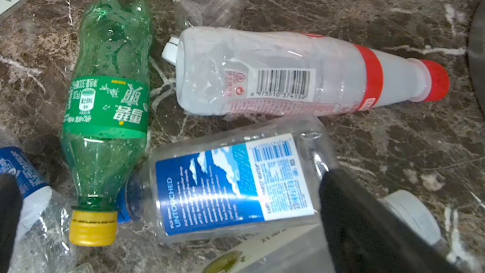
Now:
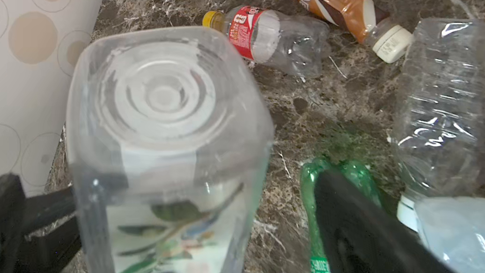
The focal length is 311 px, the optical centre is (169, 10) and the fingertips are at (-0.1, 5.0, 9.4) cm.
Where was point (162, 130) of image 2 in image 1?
out of view
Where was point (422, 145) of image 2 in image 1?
out of view
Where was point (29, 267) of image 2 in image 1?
out of view
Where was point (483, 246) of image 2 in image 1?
[223, 58]
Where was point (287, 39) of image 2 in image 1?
out of view
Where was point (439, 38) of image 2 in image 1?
out of view
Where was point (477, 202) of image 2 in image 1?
[228, 29]
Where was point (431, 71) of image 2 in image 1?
out of view
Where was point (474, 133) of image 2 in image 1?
out of view
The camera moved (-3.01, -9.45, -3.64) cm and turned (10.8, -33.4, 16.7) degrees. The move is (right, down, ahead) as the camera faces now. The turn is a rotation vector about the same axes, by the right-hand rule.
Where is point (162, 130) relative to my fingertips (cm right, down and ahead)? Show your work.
Same point in image 1: out of view, so can't triangulate
Depth ≈ 8.7 cm
Right of the camera ≈ -0.2 cm
Down from the camera ≈ 3.1 cm
From the fingertips = (right, down, depth) − fingertips = (-0.2, 3.1, 8.7) − (-0.1, 5.0, 9.4) = (-0.1, -1.9, -0.7) cm
Between the fingers? no
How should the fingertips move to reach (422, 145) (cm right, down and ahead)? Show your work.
Same point in image 1: out of view, so can't triangulate
Depth ≈ 23.8 cm
Right of the camera ≈ 19.4 cm
Down from the camera ≈ 9.6 cm
From the fingertips = (right, down, depth) − fingertips = (19.4, 9.6, 23.8) − (-0.1, 5.0, 9.4) = (19.5, 4.6, 14.4) cm
Between the fingers? no
